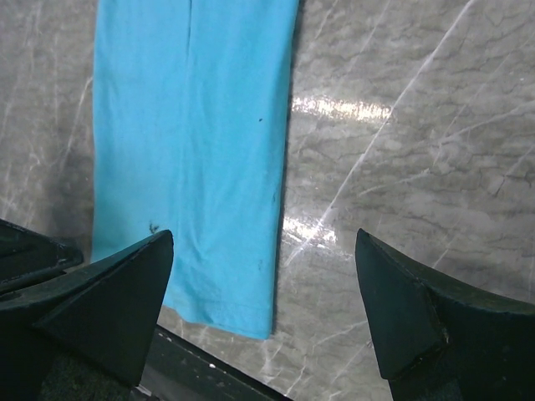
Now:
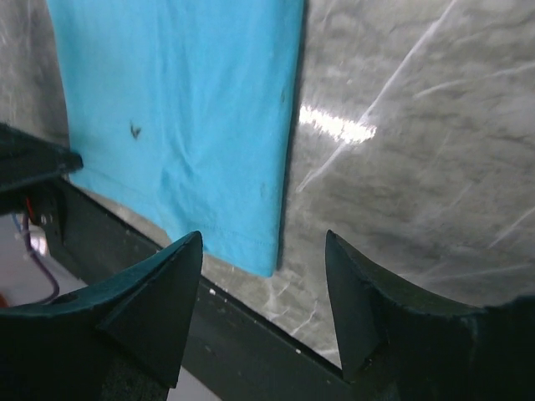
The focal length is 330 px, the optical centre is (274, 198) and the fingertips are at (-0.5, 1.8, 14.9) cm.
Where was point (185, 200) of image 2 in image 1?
[194, 280]
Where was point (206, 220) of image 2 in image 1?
[213, 295]
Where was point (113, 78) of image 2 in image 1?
[139, 190]
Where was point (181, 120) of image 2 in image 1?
[195, 218]
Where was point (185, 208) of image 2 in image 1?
[194, 287]
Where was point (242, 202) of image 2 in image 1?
[243, 277]
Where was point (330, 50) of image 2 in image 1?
[303, 169]
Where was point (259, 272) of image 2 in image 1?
[258, 335]
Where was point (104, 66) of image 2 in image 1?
[133, 181]
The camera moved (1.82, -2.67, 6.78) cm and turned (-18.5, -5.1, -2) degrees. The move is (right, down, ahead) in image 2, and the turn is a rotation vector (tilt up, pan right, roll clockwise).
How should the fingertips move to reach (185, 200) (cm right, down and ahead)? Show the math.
Match in image 1: (194, 280)
Lens distortion: small
Corrected for the turn = (194, 280) rotated by (18.5, 5.1, 2) degrees = (225, 169)
Disparity in x = 225 - 185 = 40 px
Pixels from centre = 225 - 274 = -49 px
Depth = (focal length * move right - pixels from centre * move ahead) / disparity = (330 * 1.82 - (-49) * 6.78) / 40 = (600.6 - (-332.22)) / 40 = 932.82 / 40 = 23.3 cm
Right of the camera = (x - centre x) * depth / focal length = (185 - 274) * 23.3 / 330 = -6.3 cm
Down from the camera = (y - centre y) * depth / focal length = (200 - 198) * 23.3 / 330 = 0.1 cm
From the fingertips = (right, down, depth) - fingertips = (-6.3, 0.1, 23.3) - (-0.5, 1.8, 14.9) = (-5.8, -1.7, 8.4) cm
Between the fingers? no
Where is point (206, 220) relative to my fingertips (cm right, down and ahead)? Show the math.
Match in image 1: (213, 295)
Lens distortion: small
Corrected for the turn = (213, 295) rotated by (18.5, 5.1, 2) degrees = (244, 184)
Disparity in x = 244 - 206 = 38 px
Pixels from centre = 244 - 274 = -30 px
Depth = (focal length * move right - pixels from centre * move ahead) / disparity = (330 * 1.82 - (-30) * 6.78) / 38 = (600.6 - (-203.4)) / 38 = 804 / 38 = 21.2 cm
Right of the camera = (x - centre x) * depth / focal length = (206 - 274) * 21.2 / 330 = -4.4 cm
Down from the camera = (y - centre y) * depth / focal length = (220 - 198) * 21.2 / 330 = 1.4 cm
From the fingertips = (right, down, depth) - fingertips = (-4.4, 1.4, 21.2) - (-0.5, 1.8, 14.9) = (-3.9, -0.4, 6.3) cm
Between the fingers? no
